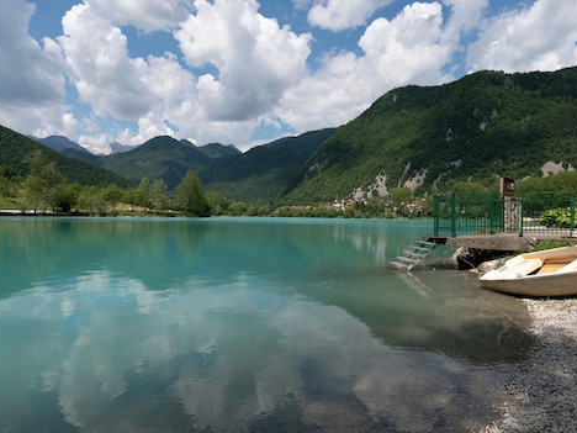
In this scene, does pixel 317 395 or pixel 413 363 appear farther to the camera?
pixel 413 363

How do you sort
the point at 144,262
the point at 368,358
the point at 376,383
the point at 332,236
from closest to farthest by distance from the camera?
the point at 376,383
the point at 368,358
the point at 144,262
the point at 332,236

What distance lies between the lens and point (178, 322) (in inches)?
510

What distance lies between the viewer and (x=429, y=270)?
915 inches

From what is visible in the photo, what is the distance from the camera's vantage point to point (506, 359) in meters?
8.67

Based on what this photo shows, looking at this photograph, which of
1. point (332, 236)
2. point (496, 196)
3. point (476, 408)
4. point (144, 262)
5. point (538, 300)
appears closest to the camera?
point (476, 408)

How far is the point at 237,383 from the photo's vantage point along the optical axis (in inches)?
314

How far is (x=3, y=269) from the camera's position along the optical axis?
24.3 meters

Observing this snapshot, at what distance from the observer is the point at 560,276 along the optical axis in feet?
43.3

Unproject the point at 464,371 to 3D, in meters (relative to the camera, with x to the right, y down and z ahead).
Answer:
(3.61, 3.19, 8.10)

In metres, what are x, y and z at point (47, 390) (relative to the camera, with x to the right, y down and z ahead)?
(-4.65, 3.35, 7.82)

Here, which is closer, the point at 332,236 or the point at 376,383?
the point at 376,383

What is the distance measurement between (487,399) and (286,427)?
11.6 ft

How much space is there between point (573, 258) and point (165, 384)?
51.5 feet

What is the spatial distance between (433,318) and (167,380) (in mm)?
8307

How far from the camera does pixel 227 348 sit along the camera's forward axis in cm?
1024

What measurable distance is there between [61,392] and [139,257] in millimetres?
25435

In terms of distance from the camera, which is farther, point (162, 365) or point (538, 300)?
point (538, 300)

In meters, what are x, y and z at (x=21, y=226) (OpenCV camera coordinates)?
(-45.95, 1.68, 69.95)

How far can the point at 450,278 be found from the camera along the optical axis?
2034cm

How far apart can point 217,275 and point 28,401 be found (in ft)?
52.5

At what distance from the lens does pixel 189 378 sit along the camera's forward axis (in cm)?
827

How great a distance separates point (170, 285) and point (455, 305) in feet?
43.3
